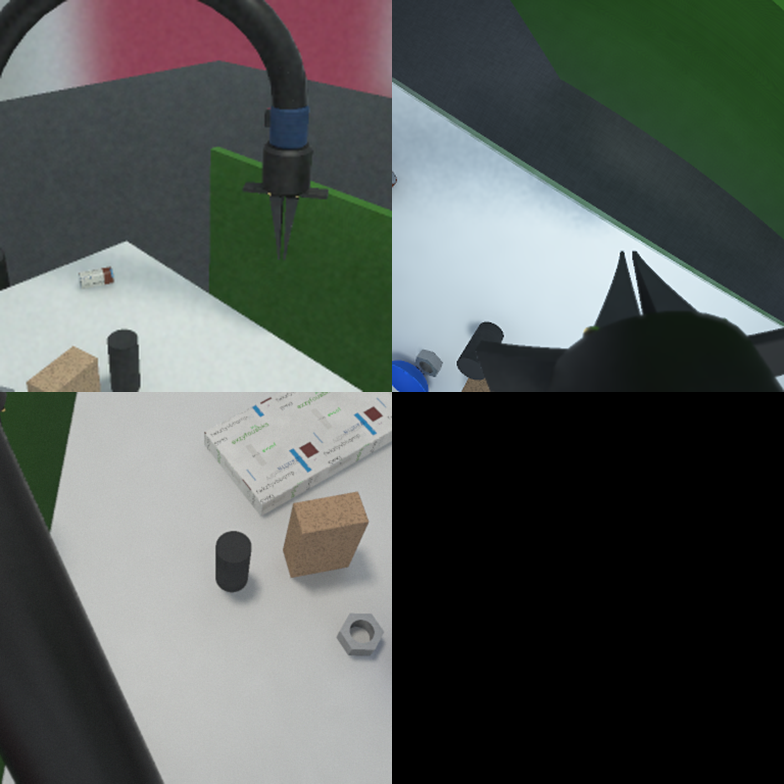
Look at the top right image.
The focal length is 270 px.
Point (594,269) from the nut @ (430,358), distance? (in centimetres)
29.4
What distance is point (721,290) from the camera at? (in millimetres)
285
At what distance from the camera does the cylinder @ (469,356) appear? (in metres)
0.239
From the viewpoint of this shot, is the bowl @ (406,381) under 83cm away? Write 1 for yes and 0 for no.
1
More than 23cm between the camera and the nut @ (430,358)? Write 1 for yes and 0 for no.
1
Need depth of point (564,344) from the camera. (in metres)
0.305
